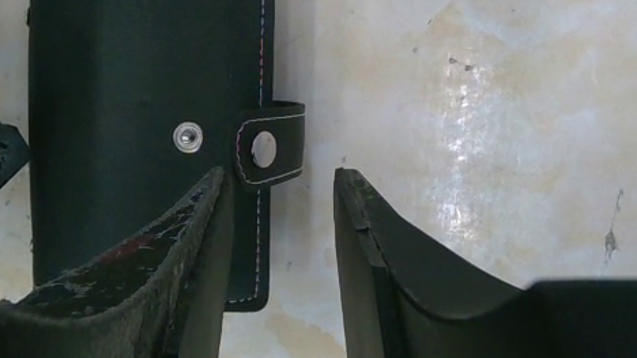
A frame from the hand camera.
[request] Operator question: is the wallet on the right of the gripper? Write 1 for yes and 0 for no.
[reply] 0
[request] Along the approach direction, how far is the wallet past the fingertips? Reply in plain English.
[reply] I'd say 30 millimeters.
